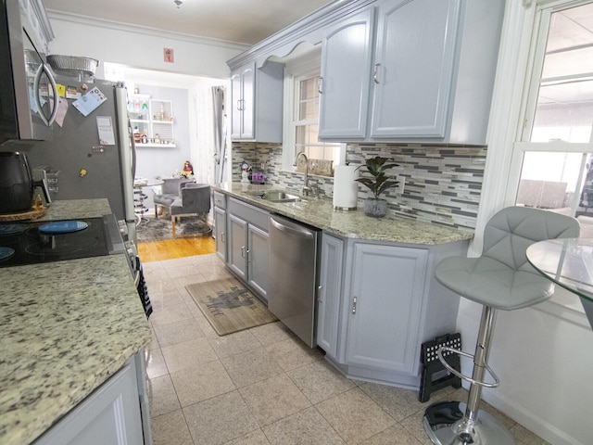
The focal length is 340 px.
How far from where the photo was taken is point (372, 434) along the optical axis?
1.62 metres

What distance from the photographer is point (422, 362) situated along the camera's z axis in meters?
1.85

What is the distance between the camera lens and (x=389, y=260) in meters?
1.81

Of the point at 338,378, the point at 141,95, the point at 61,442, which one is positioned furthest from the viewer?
the point at 141,95

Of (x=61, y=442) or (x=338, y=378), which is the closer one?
(x=61, y=442)

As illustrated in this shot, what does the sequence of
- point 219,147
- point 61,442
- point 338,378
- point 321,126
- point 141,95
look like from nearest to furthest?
point 61,442 < point 338,378 < point 321,126 < point 219,147 < point 141,95

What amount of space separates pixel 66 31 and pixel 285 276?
3070 mm

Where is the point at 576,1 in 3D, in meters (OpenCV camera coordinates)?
(1.22, -0.96, 1.49)

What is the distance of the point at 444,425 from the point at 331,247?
104cm

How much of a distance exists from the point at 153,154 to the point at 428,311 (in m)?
6.12

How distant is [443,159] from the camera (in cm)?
202

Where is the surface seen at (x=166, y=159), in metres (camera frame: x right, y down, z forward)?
(-2.55, -1.22, 6.69)

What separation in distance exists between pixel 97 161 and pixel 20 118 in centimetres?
168

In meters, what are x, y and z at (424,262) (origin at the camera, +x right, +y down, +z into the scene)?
(0.66, 0.21, 1.76)

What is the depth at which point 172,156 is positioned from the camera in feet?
22.1

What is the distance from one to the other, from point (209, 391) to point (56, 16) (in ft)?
11.4

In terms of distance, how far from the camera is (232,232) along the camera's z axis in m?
3.39

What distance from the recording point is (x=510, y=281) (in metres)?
1.42

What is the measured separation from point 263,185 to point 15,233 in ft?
8.50

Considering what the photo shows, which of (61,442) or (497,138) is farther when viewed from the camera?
(497,138)

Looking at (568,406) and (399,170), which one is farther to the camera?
(399,170)

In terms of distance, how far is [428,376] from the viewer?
71.9 inches

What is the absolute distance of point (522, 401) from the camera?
5.64ft
